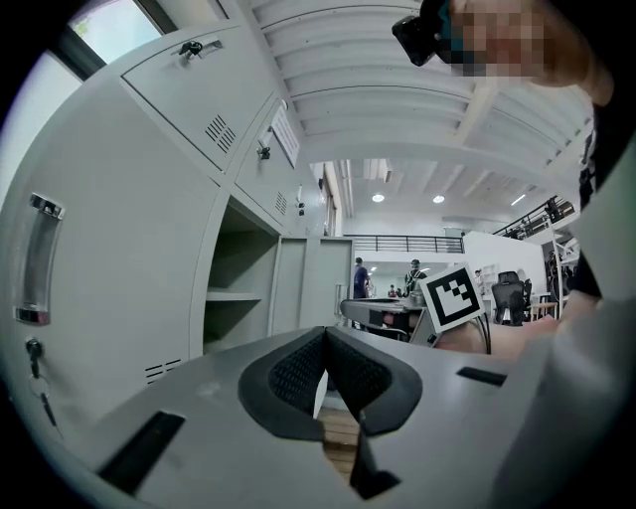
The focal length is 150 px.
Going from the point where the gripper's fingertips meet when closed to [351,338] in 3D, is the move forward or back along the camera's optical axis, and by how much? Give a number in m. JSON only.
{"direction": "back", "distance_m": 0.027}

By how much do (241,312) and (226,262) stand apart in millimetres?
216

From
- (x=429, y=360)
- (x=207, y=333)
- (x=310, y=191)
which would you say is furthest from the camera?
(x=310, y=191)

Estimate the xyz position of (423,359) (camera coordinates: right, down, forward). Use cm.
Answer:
(4.8, 4.9, 5.3)

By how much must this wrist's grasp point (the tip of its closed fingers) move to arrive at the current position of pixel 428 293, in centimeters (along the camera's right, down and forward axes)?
(11.3, -0.9, 3.5)

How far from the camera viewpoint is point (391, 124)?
4.088 ft

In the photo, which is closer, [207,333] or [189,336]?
[189,336]

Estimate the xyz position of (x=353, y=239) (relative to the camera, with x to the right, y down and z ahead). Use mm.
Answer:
(105, -49, 477)

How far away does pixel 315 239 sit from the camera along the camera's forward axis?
1.598ft

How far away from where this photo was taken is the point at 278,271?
0.489 metres

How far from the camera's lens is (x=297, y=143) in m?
0.589

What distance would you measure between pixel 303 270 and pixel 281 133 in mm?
494

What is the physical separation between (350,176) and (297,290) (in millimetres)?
5524

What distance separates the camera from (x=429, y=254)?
220.75 inches

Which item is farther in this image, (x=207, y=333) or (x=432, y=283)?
(x=207, y=333)

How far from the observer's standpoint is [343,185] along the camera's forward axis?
544.5cm

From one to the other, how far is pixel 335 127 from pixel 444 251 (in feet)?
22.112

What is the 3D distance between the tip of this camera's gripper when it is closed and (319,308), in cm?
35.0

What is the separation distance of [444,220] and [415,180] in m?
2.614

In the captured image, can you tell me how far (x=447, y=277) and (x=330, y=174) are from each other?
534.4 cm

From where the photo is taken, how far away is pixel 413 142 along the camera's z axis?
119.4cm

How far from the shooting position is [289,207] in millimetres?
562

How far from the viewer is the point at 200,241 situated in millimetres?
218

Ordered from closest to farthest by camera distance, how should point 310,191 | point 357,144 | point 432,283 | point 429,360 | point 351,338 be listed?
point 429,360, point 351,338, point 432,283, point 310,191, point 357,144

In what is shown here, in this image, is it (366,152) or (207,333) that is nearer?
(207,333)

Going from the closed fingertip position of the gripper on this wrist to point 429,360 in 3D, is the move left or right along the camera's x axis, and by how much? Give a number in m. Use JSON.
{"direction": "right", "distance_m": 0.042}

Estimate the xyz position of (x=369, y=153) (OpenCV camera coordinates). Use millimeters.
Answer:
(534, -1108, 1438)
